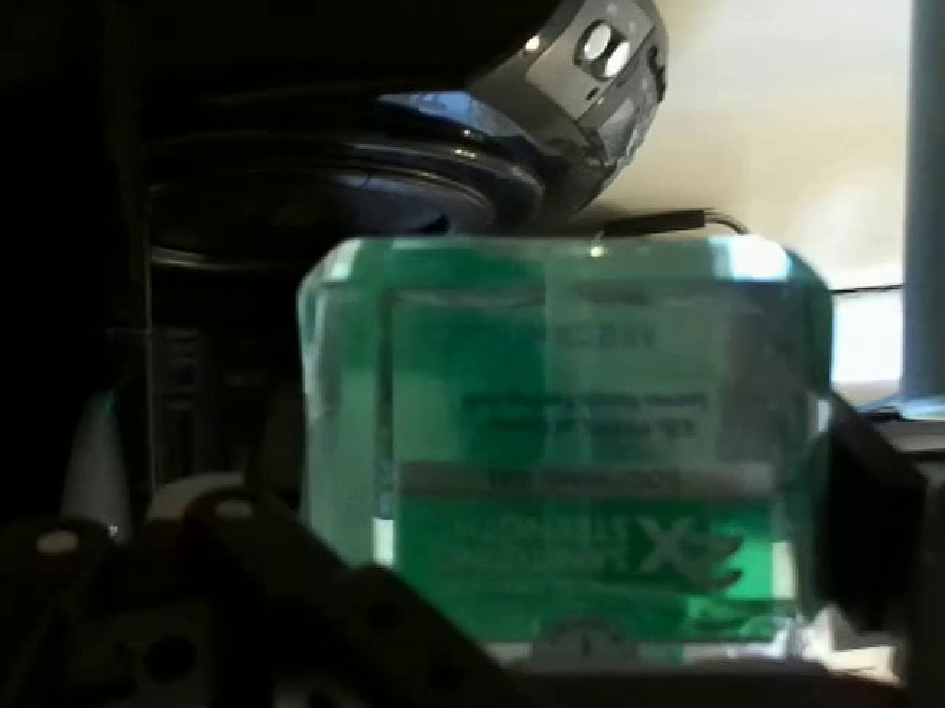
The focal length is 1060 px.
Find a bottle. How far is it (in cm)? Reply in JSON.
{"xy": [571, 386], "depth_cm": 13.6}
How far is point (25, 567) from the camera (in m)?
0.11
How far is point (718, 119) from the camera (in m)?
0.42
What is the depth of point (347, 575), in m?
0.10
